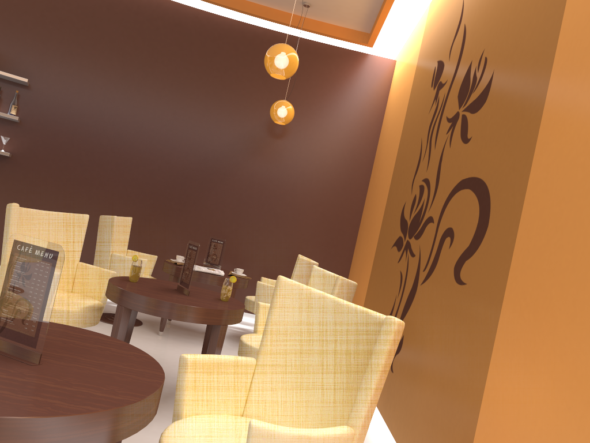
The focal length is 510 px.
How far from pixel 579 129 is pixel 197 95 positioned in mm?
5459

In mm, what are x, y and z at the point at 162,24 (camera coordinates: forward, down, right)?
(6508, -2506, -1692)

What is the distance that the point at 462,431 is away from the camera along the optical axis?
2.22 metres

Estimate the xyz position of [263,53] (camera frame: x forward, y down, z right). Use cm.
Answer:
(673, -220, -42)

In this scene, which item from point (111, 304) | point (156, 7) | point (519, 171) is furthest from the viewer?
point (156, 7)

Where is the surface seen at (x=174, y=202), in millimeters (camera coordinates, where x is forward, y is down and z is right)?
(6566, -248, -1544)

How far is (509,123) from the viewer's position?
98.0 inches

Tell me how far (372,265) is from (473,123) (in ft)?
8.01

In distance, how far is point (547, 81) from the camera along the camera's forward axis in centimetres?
218

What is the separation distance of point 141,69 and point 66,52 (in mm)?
878

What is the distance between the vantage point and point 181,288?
331 cm

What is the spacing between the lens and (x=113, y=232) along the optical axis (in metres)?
4.76

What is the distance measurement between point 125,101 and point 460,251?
5.02 metres

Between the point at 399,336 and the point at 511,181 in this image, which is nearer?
the point at 399,336

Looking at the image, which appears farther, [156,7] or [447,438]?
[156,7]

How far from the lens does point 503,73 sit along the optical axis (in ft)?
8.93

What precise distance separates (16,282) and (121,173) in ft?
17.1

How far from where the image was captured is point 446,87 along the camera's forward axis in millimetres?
3843

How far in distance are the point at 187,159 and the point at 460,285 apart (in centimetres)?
467

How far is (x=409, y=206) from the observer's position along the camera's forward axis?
419 cm

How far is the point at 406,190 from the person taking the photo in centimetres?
443

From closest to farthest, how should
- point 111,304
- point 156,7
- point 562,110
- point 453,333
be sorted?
point 562,110, point 453,333, point 111,304, point 156,7

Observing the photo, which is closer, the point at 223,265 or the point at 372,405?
the point at 372,405
